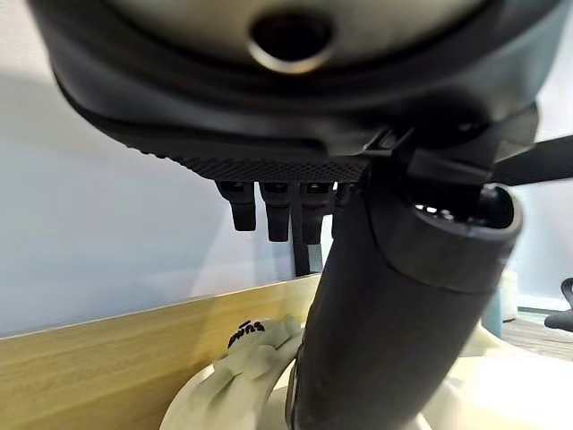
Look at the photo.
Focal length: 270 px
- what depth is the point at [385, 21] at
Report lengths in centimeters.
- 3.9 cm
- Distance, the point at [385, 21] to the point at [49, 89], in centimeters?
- 23.9 cm
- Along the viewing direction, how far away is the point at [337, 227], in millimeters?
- 68 mm
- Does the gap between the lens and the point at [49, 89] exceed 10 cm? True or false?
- true
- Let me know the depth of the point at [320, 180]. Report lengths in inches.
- 3.3 in
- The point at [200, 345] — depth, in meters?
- 0.192 m
